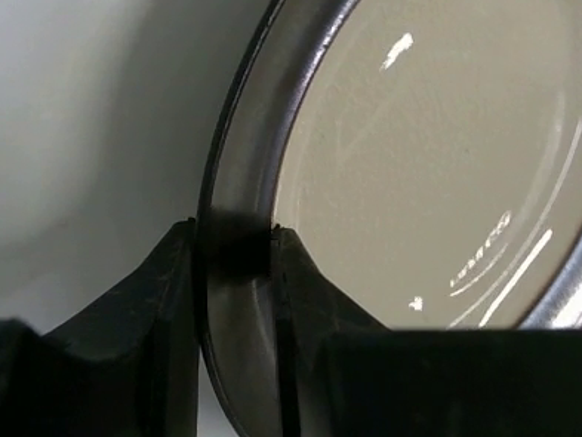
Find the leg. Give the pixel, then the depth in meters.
I don't see a leg.
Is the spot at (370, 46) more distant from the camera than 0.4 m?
no
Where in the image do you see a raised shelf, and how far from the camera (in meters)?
I can't answer that: there isn't a raised shelf in the photo.
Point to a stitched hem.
I can't see the stitched hem here.
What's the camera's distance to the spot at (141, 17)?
0.130 m
